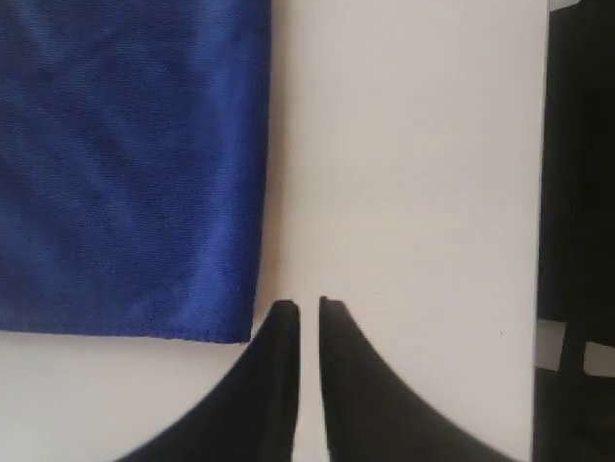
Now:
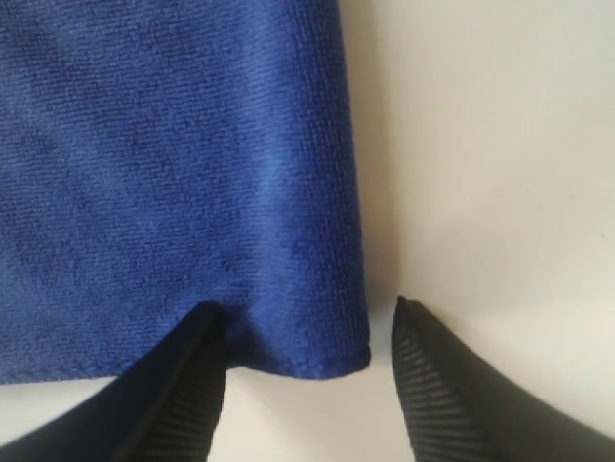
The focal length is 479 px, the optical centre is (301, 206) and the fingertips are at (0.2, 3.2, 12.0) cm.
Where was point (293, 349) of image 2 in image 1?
[211, 325]
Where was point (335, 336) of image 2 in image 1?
[236, 320]
